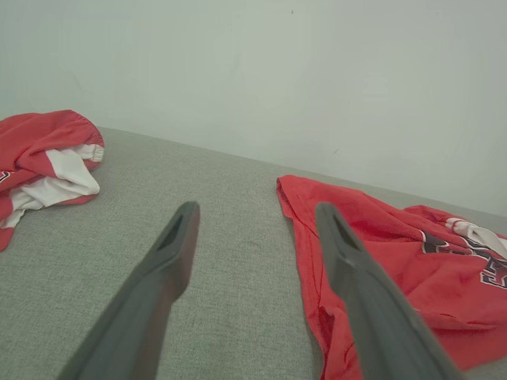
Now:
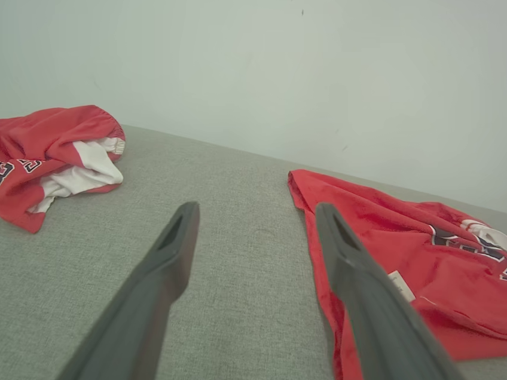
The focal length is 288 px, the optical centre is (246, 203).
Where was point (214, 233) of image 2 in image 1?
[196, 247]
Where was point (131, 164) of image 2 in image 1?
[110, 171]
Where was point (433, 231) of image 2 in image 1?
[423, 237]
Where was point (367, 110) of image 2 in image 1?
[358, 113]
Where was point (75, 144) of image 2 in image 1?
[48, 152]
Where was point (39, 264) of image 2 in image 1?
[4, 286]
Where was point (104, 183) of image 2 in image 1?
[79, 194]
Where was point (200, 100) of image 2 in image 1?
[188, 102]
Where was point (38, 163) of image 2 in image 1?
[6, 174]
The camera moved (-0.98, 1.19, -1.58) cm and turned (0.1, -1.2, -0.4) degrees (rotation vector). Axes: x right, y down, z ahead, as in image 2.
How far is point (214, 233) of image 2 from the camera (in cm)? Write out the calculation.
Match in image 1: (196, 247)
Lens distortion: small
With the camera's turn undone = (196, 247) rotated by (-0.1, 1.2, 0.4) degrees = (202, 247)
Shift in y = 247 - 233 = 14 px
Pixels from centre = 247 - 203 = 44 px
Depth = (focal length * move down - pixels from centre * move ahead) / shift = (288 * 1.19 - 44 * (-1.58)) / 14 = (342.72 - (-69.52)) / 14 = 412.24 / 14 = 29.4 cm
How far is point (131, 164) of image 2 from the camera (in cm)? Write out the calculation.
Match in image 1: (110, 171)
Lens distortion: small
With the camera's turn undone = (110, 171) rotated by (-0.1, 1.2, 0.4) degrees = (118, 171)
Shift in x = 118 - 131 = -13 px
Pixels from centre = 118 - 246 = -128 px
Depth = (focal length * move right - pixels from centre * move ahead) / shift = (288 * (-0.98) - (-128) * (-1.58)) / (-13) = (-282.24 - 202.24) / (-13) = -484.48 / (-13) = 37.3 cm
